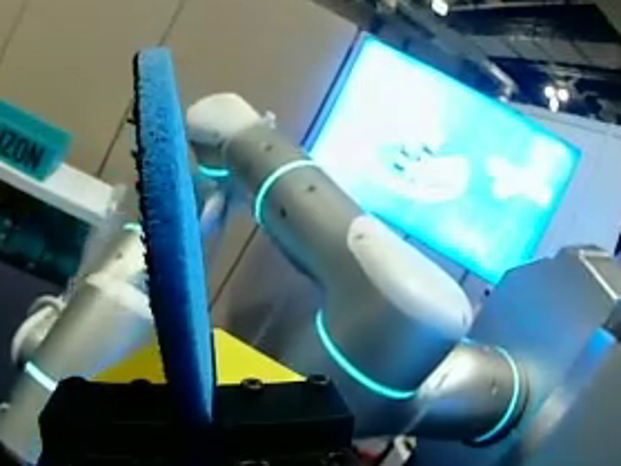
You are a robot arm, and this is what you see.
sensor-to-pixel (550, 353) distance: 50cm
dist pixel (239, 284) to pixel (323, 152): 82cm
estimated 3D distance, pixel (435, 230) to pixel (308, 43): 101cm
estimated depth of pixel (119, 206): 184cm
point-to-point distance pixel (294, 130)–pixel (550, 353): 182cm
